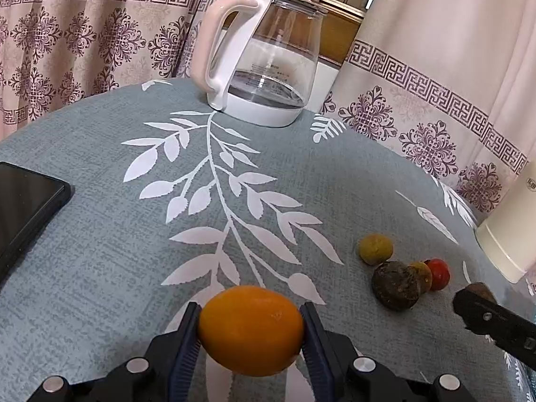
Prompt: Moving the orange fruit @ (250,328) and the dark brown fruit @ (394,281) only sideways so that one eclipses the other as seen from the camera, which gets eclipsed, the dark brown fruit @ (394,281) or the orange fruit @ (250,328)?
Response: The dark brown fruit.

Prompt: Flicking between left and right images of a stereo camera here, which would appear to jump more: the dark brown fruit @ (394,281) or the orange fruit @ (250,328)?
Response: The orange fruit.

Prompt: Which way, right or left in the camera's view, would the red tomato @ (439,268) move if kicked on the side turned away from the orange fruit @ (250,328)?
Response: Left.

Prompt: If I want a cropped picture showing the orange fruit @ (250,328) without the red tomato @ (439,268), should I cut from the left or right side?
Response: Right.

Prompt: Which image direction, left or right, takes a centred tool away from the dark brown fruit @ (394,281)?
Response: Left.

